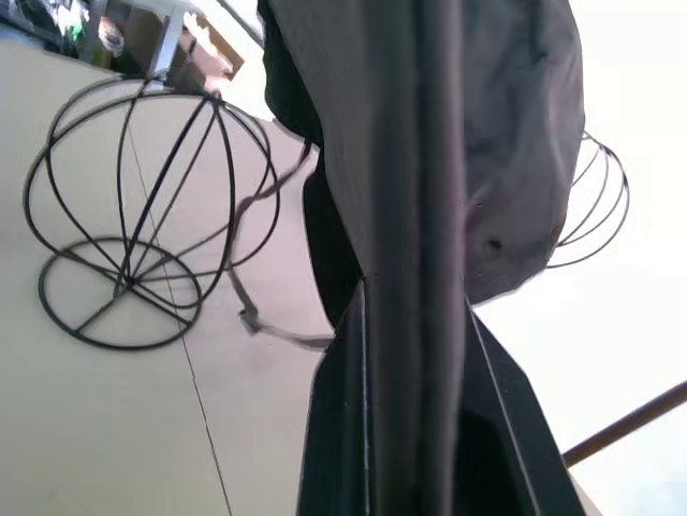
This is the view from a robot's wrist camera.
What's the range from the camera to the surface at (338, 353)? 7.2 centimeters
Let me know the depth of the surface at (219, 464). 29.2 centimeters
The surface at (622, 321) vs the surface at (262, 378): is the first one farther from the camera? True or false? true
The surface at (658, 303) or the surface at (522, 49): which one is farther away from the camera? the surface at (658, 303)
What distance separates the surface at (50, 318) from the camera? 30.3 centimeters
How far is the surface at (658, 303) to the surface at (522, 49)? 67.1 centimeters
